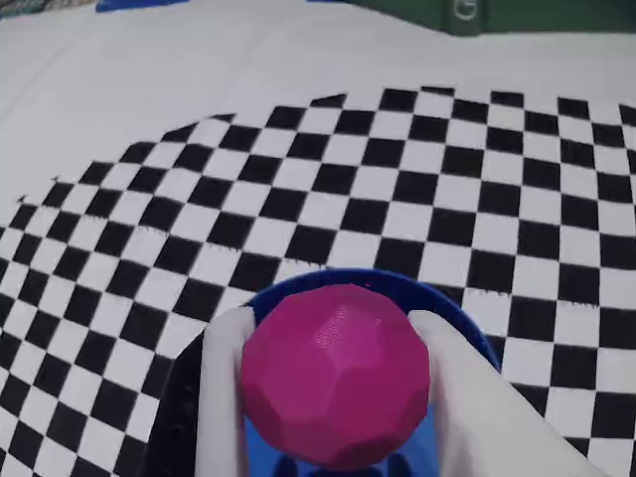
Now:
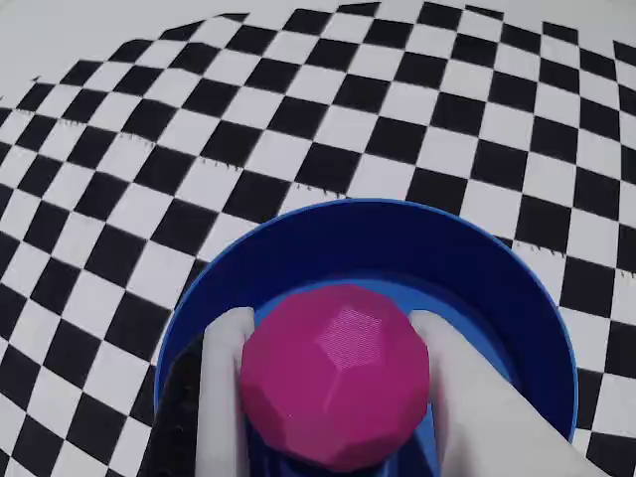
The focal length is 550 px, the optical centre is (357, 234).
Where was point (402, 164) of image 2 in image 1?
[371, 236]
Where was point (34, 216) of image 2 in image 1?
[71, 297]
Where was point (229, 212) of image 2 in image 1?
[233, 286]
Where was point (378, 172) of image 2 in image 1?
[353, 245]
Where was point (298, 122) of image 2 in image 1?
[284, 208]
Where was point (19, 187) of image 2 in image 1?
[54, 273]
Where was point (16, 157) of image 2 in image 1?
[48, 248]
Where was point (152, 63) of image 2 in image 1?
[158, 163]
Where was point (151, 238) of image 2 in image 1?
[173, 311]
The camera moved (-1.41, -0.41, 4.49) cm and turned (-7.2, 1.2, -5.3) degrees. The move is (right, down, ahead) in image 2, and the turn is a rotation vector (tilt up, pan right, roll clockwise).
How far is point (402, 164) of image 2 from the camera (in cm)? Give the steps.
Match in image 1: (371, 236)
Lens distortion: small
Corrected for the turn = (371, 236) rotated by (7.2, -1.2, 5.3) degrees = (363, 167)
Parallax in x = 363 - 402 = -39 px
Pixels from centre = 363 - 357 = 6 px
Depth = (focal length * move right - pixels from centre * move ahead) / parallax = (550 * (-1.41) - 6 * 4.49) / (-39) = (-775.5 - 26.94) / (-39) = -802.44 / (-39) = 20.6 cm
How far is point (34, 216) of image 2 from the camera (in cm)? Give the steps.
Match in image 1: (71, 297)
Lens distortion: too large to triangulate
Estimated depth ≈ 18.8 cm
